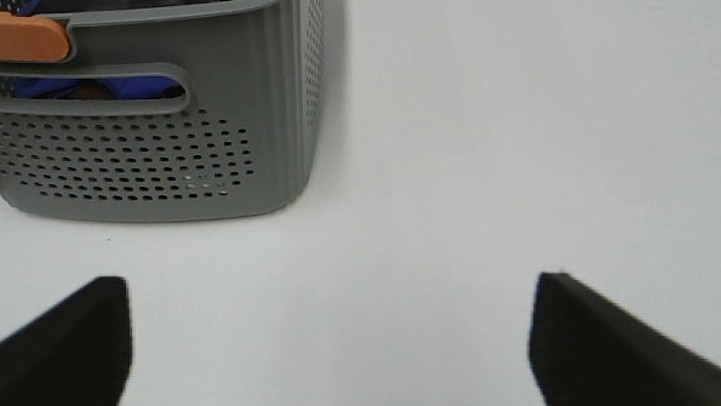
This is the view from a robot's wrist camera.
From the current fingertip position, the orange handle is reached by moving 6 inches left, 1 inch up and 8 inches forward.
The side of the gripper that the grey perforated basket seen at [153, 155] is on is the left.
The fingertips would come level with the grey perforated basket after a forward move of 10 inches.
